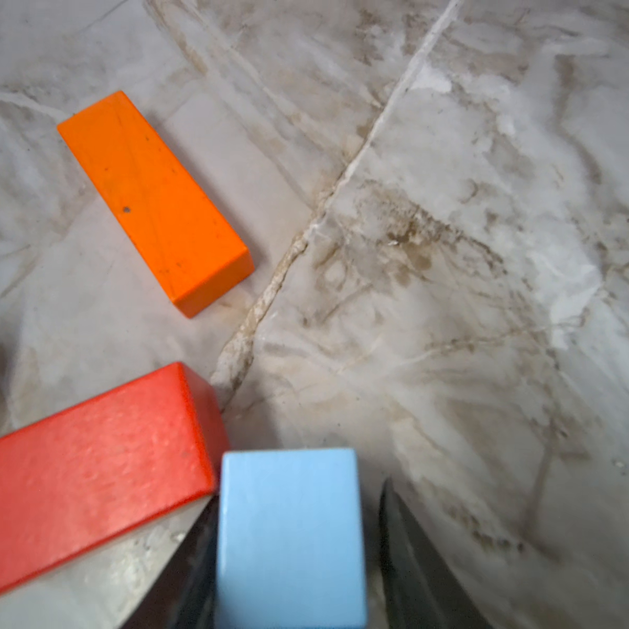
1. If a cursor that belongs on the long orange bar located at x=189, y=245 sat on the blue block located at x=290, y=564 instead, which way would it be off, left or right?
right
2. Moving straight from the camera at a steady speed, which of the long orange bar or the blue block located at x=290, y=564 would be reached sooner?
the blue block
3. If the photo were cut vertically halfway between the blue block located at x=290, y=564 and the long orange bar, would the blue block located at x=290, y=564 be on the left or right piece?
right
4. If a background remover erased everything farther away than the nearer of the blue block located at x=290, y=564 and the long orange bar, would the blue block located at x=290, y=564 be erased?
no
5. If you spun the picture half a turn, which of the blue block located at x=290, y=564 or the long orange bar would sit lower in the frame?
the long orange bar
